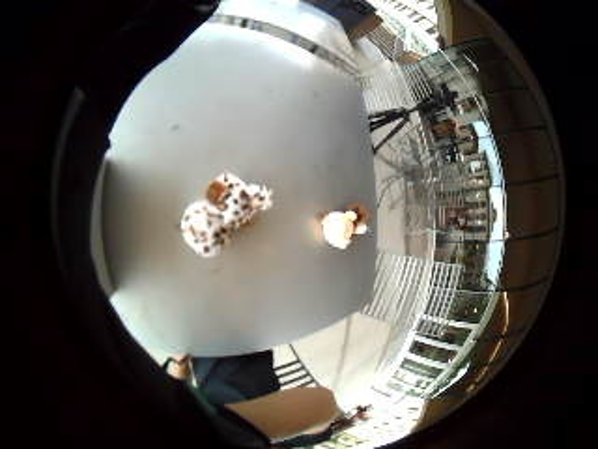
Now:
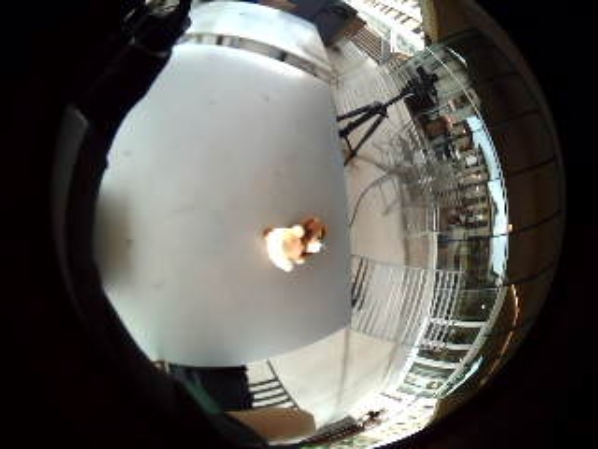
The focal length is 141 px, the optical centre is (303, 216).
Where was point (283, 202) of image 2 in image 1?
[332, 193]
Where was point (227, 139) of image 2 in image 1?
[287, 129]
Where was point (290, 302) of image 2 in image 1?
[332, 279]
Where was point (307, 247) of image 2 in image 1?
[356, 230]
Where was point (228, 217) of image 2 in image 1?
[291, 202]
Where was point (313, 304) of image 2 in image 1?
[347, 282]
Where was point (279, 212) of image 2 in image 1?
[329, 201]
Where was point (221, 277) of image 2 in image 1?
[282, 257]
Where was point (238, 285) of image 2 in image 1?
[295, 264]
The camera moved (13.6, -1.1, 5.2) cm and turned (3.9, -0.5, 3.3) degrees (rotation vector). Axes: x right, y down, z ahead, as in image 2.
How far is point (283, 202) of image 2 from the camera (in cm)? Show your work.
Same point in image 1: (332, 193)
Lens distortion: small
Corrected for the turn = (332, 193) rotated by (-3.9, 0.5, -3.3) degrees = (332, 201)
Parallax in x = 332 - 283 = 49 px
Pixels from centre = 332 - 303 = 29 px
Depth = (focal length * move right - pixels from centre * move ahead) / parallax = (141 * 13.6 - 29 * 5.2) / 49 = (1917.6 - 150.8) / 49 = 1766.8 / 49 = 36.1 cm
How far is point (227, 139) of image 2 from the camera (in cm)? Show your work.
Same point in image 1: (287, 129)
Lens distortion: too large to triangulate
Depth by eye ≈ 29.0 cm
